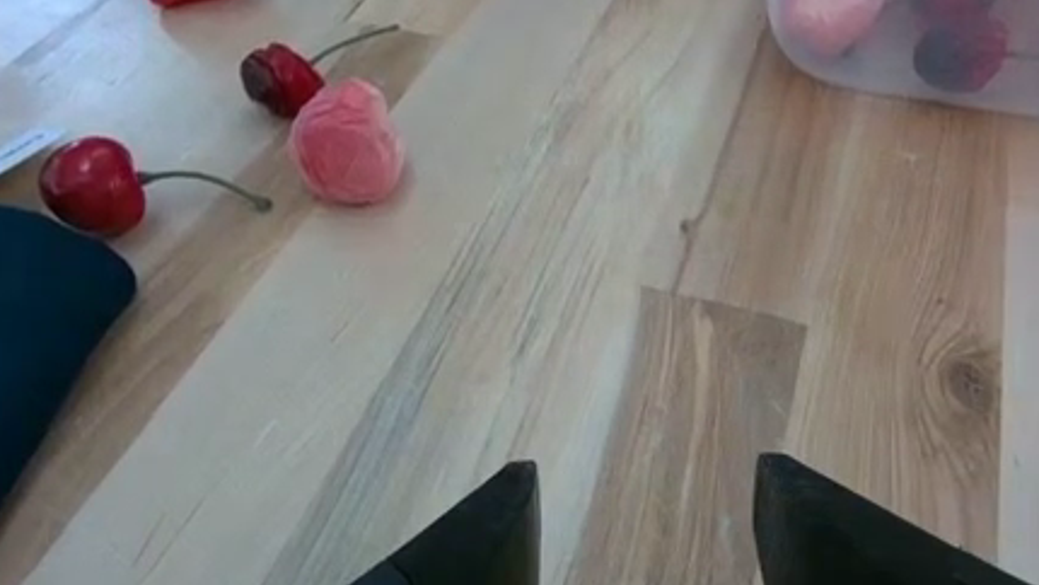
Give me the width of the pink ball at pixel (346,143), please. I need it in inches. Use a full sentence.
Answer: The true width of the pink ball at pixel (346,143) is 1.0 in.
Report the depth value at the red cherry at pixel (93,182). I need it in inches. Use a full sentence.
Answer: The camera is separated from the red cherry at pixel (93,182) by 7.5 in.
